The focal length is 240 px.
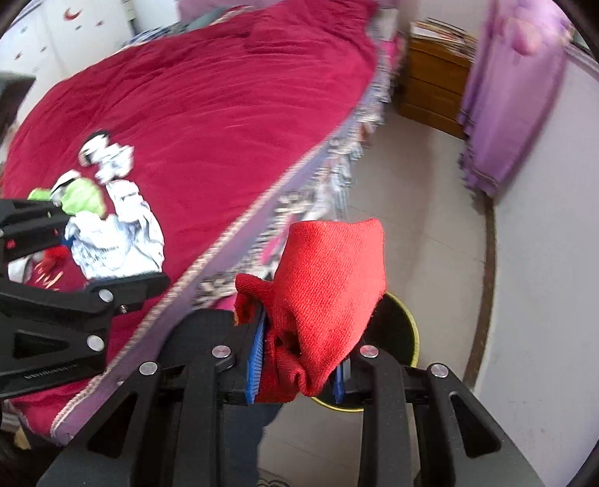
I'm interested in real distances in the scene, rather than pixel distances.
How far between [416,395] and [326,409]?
0.619 metres

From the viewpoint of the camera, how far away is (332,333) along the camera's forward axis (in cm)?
7.6

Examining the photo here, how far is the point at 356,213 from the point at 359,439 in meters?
0.748

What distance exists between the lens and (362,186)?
3.012ft

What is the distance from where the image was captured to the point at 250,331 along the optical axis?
0.282 feet

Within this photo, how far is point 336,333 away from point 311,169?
0.309m

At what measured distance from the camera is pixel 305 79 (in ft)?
1.294

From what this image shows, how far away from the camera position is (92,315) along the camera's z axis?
0.068 meters

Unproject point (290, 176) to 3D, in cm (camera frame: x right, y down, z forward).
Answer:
(-1.3, -9.3, 32.4)

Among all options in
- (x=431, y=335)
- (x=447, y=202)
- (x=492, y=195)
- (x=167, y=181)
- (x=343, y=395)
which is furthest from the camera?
(x=447, y=202)

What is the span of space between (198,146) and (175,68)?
0.605 metres

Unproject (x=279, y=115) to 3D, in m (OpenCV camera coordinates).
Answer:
(-0.030, -0.199, 0.335)

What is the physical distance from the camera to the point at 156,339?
198mm

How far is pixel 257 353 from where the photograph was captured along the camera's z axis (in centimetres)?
7.9

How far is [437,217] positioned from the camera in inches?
32.57

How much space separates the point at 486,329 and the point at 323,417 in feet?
1.821

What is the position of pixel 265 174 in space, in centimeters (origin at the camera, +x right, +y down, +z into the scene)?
(-4.4, -8.9, 29.9)

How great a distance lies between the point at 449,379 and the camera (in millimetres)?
57

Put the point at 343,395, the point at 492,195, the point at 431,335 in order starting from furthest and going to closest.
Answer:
the point at 492,195 → the point at 431,335 → the point at 343,395

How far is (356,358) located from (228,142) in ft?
1.011

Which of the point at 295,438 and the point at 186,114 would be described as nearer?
the point at 186,114

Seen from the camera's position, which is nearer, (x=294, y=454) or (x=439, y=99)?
(x=294, y=454)

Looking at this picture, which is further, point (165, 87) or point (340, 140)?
point (165, 87)
